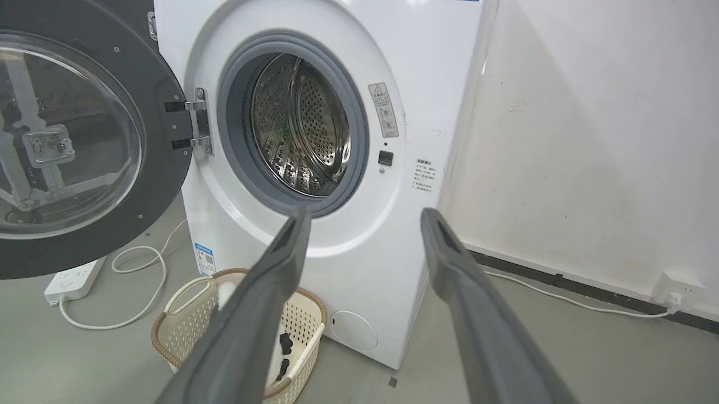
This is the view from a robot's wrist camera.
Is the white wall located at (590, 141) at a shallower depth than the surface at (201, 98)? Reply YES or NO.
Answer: NO.
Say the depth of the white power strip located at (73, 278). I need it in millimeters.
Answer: Around 734 millimeters.
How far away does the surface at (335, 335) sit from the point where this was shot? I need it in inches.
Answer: Around 25 inches.
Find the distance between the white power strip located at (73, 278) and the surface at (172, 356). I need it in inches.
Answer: Around 22 inches.
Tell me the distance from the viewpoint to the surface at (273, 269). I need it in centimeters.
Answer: Around 8 centimeters.
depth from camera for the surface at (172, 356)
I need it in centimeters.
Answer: Around 44 centimeters.
